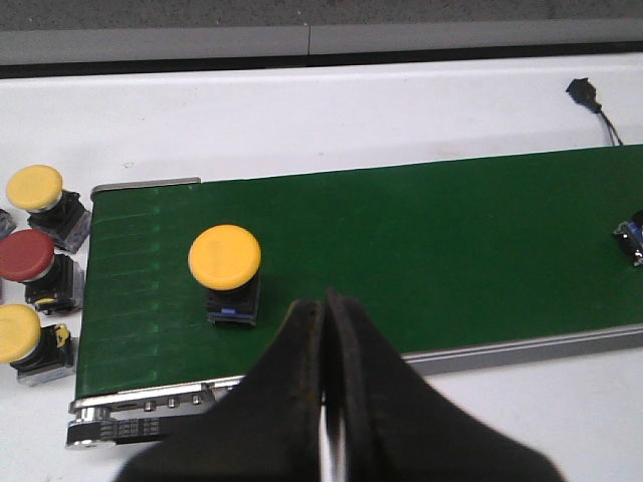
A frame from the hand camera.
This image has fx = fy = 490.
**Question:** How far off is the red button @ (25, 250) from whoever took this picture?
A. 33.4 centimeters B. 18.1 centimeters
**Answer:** A.

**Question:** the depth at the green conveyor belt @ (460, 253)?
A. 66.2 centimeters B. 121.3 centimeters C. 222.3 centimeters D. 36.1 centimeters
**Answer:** D.

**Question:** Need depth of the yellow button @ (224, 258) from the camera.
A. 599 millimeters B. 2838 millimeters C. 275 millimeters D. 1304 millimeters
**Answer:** C.

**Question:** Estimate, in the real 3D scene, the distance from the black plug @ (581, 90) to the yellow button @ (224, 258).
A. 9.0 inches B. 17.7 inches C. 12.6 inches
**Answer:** B.

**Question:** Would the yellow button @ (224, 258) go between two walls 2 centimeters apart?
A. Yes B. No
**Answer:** B.

